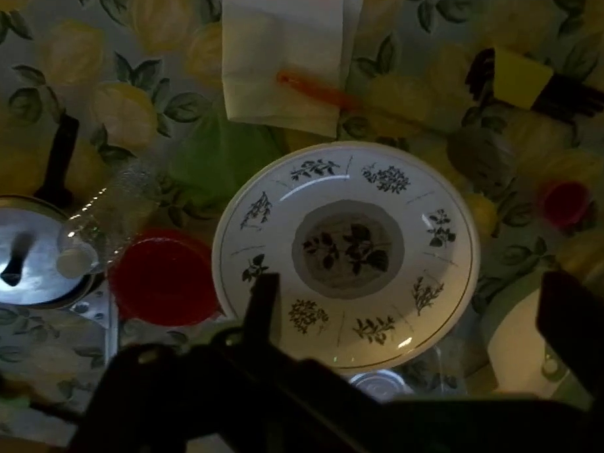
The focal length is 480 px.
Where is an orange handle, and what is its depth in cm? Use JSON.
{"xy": [320, 89], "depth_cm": 54.7}
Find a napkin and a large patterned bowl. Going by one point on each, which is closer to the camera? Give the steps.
Napkin: at (283, 46), depth ~ 53.2 cm
Large patterned bowl: at (352, 320), depth ~ 67.5 cm
Compare the depths: 53.2 < 67.5
Closer: napkin
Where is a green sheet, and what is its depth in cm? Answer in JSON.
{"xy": [220, 158], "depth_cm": 59.6}
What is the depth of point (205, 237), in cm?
65.0
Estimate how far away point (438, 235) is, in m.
0.60
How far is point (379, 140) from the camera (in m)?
0.58
